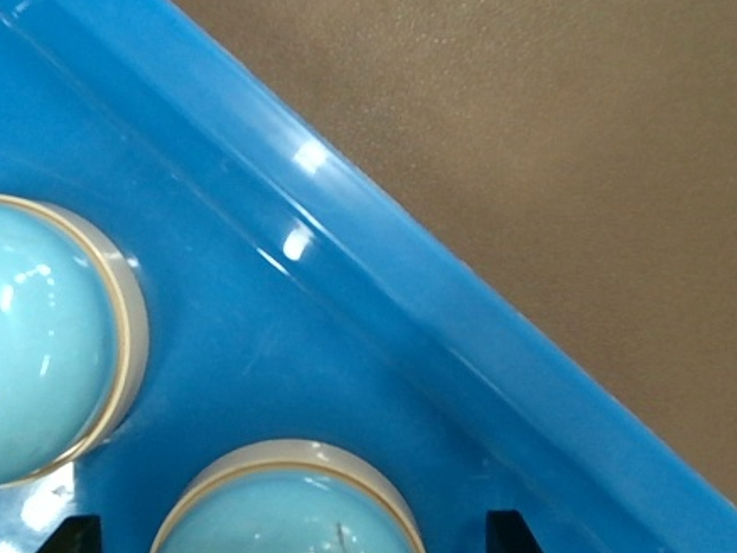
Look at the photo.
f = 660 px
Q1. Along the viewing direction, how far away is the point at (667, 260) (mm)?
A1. 160 mm

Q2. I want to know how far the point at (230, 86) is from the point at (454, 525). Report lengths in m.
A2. 0.111 m

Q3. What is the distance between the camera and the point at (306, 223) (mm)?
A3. 126 mm

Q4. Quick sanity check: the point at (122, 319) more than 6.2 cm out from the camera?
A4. yes

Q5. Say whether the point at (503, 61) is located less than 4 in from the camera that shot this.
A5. no

